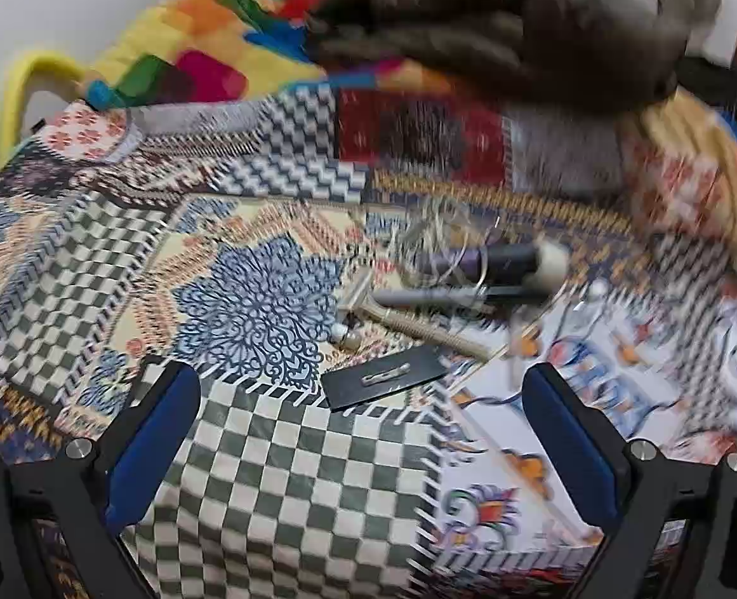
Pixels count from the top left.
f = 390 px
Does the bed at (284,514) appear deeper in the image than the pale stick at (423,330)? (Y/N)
N

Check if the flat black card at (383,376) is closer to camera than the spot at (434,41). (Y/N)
Y

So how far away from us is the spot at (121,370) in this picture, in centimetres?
about 22.7 centimetres

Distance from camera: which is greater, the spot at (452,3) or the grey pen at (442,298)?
the spot at (452,3)

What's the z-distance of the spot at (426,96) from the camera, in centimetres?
about 40.4 centimetres

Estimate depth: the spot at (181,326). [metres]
about 0.252 metres

